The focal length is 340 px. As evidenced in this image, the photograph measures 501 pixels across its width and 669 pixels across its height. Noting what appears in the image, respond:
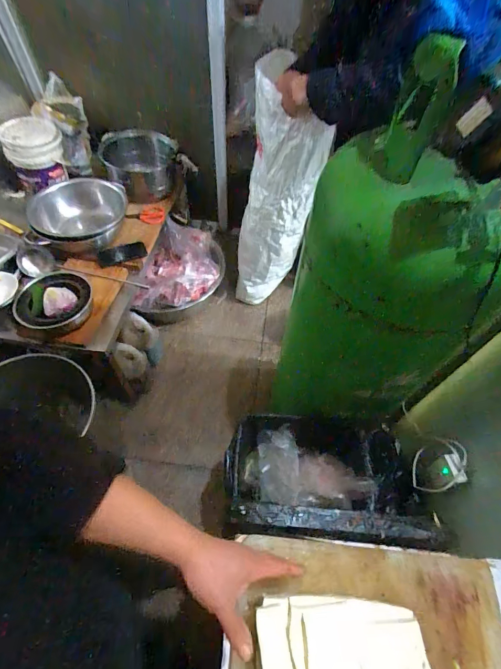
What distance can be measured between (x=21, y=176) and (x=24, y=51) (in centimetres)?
54.2

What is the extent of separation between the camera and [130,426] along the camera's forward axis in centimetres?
134.6

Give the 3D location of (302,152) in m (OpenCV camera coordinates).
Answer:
(0.160, -0.563, 1.071)

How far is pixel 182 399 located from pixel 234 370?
26.9 centimetres

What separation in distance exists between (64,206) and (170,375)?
31.09 inches

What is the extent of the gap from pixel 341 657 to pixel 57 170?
1646mm

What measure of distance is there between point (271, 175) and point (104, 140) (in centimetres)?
83.4

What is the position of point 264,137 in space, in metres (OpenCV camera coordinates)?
(0.044, -0.642, 1.133)

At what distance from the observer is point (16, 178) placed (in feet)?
4.542

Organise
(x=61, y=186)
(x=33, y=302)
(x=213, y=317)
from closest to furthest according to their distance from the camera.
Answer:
(x=33, y=302)
(x=61, y=186)
(x=213, y=317)

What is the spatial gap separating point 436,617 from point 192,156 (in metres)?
1.693

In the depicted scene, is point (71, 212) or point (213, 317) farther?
point (213, 317)

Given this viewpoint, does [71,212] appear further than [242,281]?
No

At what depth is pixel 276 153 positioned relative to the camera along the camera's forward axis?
3.759 feet

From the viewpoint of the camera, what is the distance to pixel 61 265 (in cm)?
118.6

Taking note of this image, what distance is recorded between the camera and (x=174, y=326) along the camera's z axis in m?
1.622

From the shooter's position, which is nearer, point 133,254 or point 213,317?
point 133,254

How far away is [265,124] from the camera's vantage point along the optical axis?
1108 millimetres

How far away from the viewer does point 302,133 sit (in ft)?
3.356

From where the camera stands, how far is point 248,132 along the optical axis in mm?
2124

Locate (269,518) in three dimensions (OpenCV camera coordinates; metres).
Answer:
(0.029, 0.285, 0.507)

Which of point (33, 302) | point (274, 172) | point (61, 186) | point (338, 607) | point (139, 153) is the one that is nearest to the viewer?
point (338, 607)

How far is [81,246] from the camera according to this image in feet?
4.001
